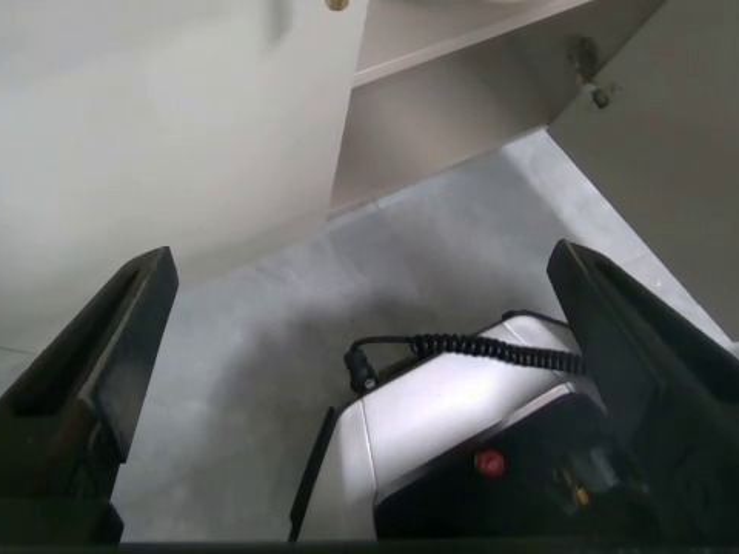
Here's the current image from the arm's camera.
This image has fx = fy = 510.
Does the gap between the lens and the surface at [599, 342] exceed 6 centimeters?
Yes.
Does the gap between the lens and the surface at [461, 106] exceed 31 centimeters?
Yes.
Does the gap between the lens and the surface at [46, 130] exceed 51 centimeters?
No.
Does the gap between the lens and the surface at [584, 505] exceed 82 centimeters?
No.
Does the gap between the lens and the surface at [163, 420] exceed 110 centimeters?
No.
